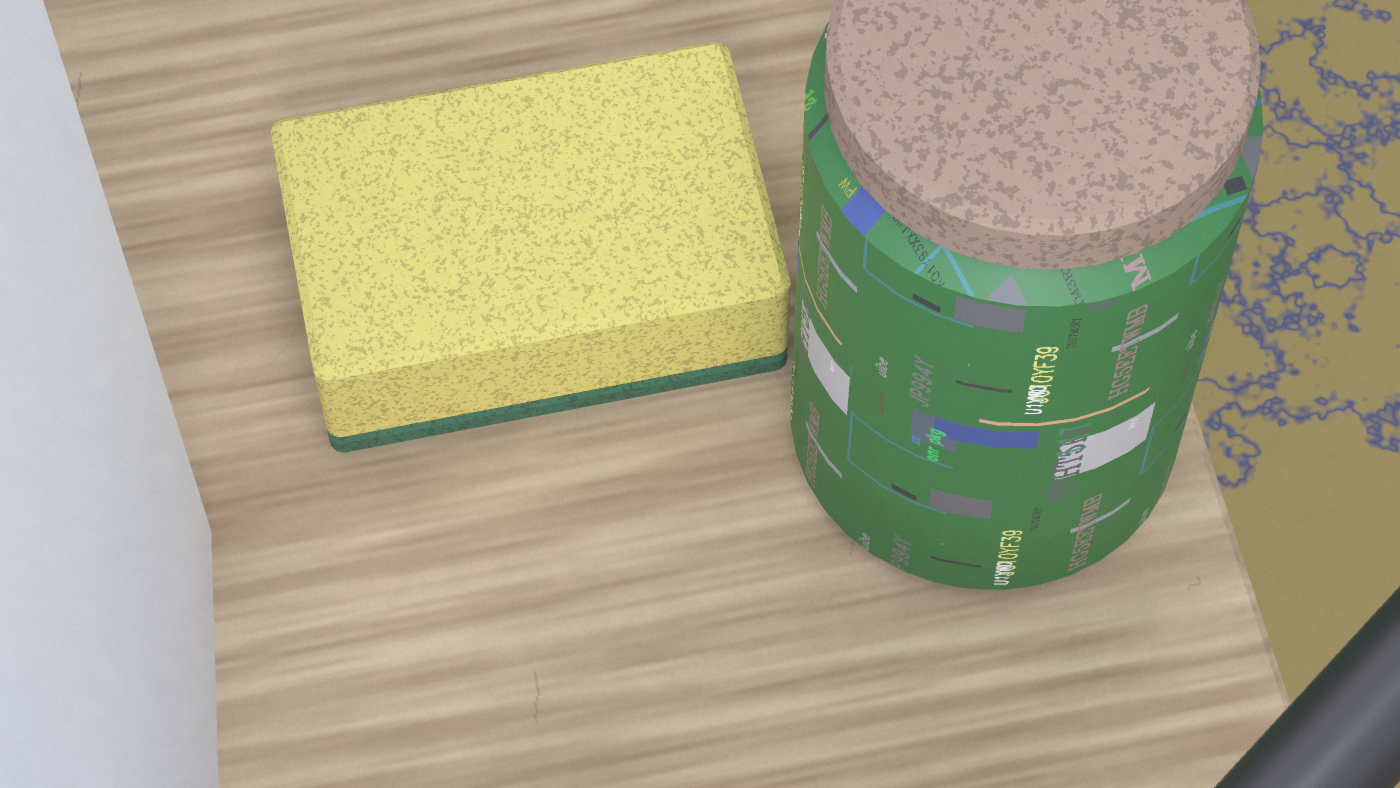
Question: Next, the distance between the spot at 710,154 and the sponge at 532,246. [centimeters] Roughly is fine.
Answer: 4cm.

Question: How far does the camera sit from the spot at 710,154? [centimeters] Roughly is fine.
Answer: 66cm.

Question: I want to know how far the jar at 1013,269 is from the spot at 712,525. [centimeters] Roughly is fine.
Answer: 14cm.

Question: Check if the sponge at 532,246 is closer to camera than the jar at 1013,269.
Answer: Nope.

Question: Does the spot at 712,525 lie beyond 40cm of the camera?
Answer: Yep.

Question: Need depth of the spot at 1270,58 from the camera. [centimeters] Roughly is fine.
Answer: 161cm.

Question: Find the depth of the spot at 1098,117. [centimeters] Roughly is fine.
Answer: 54cm.

